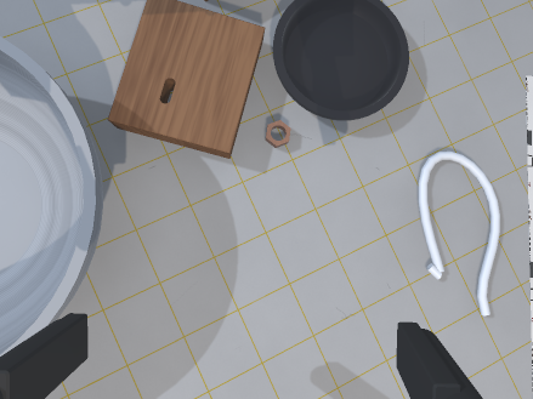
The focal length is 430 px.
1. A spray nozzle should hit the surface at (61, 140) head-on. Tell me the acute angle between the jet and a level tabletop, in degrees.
46°
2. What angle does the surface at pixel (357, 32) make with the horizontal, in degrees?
0°
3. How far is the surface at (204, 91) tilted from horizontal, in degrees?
0°
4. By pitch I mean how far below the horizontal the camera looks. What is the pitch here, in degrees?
84°
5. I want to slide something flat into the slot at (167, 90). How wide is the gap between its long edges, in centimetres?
0.5 centimeters
